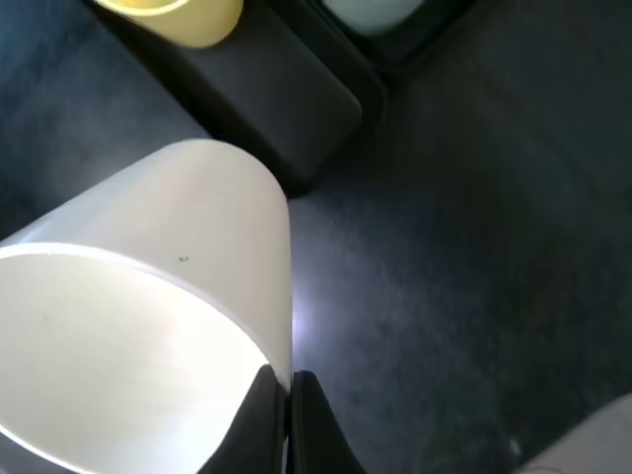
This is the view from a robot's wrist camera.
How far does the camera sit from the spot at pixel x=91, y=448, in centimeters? 10.2 centimeters
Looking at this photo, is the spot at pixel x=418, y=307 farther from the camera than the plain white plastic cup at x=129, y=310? Yes
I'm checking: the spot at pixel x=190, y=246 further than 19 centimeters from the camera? No
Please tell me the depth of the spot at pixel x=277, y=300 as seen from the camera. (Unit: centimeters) 9.6 centimeters
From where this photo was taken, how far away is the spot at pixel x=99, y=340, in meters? 0.119 meters
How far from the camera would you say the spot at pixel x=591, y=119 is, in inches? 10.6 inches
